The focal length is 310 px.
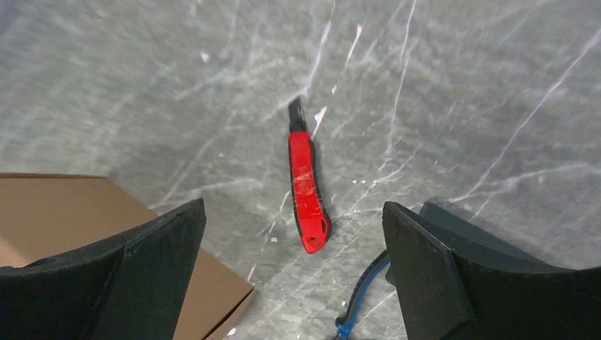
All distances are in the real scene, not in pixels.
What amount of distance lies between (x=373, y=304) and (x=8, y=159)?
551 mm

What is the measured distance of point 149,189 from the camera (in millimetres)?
410

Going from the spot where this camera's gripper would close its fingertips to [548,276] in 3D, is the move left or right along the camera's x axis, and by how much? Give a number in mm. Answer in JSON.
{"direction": "right", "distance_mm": 44}

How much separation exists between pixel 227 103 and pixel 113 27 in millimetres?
213

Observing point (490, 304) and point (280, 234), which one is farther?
point (280, 234)

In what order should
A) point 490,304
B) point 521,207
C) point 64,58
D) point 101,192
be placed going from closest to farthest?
1. point 490,304
2. point 521,207
3. point 101,192
4. point 64,58

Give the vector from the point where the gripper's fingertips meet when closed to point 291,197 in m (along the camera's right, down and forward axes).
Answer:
(-0.012, 0.018, 0.232)

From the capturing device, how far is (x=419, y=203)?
35.9cm

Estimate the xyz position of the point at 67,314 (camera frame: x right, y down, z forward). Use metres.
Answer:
(-0.050, 0.030, 0.064)

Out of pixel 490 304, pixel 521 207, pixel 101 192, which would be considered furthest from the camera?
pixel 101 192

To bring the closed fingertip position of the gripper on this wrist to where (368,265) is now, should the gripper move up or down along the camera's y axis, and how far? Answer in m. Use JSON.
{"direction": "down", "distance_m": 0.093}

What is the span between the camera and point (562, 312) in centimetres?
5.0

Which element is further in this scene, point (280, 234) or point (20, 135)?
point (20, 135)

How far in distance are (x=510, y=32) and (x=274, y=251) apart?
1.262 ft

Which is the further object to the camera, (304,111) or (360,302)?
(304,111)

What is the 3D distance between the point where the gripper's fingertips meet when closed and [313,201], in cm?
20.7

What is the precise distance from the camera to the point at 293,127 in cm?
38.3

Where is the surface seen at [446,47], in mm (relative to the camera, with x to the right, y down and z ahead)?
(170, -146, 368)

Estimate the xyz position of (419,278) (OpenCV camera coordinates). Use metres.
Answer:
(0.037, 0.036, 0.101)

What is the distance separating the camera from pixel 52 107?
0.442 m

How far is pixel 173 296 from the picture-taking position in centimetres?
11.4

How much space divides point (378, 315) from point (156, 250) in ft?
1.055

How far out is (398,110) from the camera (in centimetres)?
37.1

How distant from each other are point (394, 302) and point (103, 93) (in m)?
0.475

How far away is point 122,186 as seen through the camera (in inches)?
16.37

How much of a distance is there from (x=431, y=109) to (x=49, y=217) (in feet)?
1.362

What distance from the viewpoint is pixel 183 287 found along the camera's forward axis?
0.405 ft
